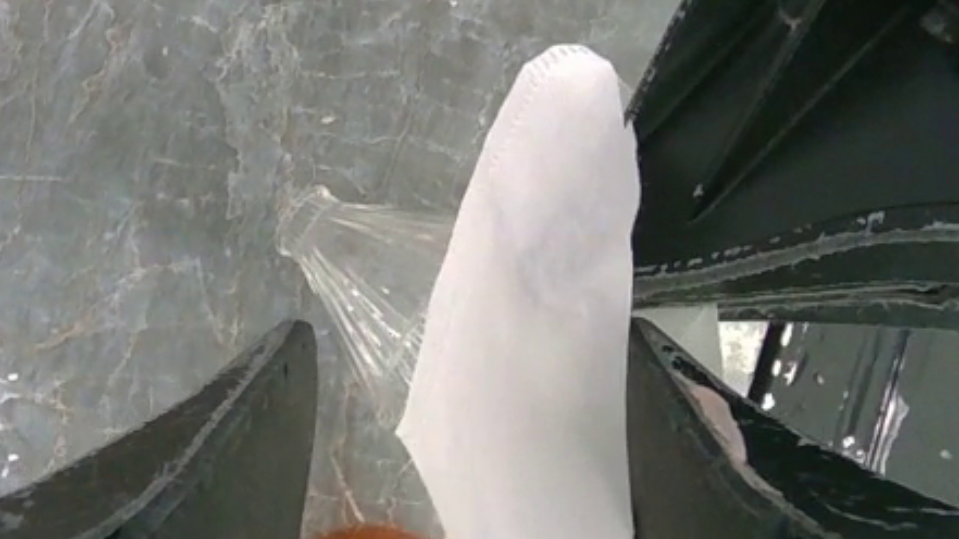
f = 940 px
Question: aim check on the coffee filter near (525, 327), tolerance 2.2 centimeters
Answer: Yes.

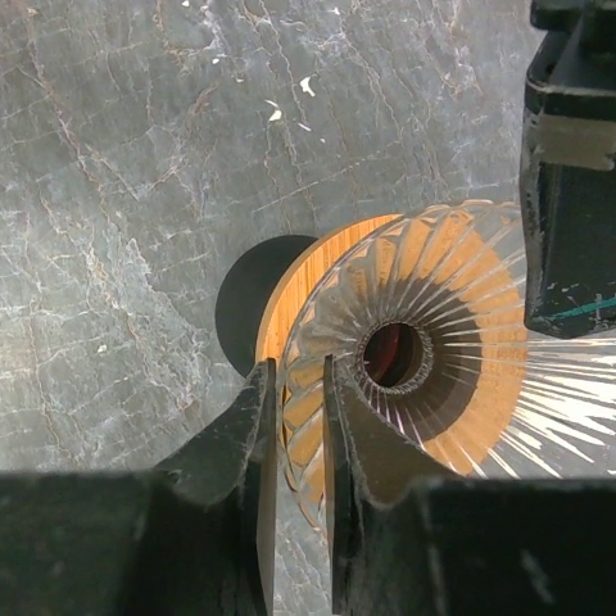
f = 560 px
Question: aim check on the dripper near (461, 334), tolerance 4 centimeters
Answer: No.

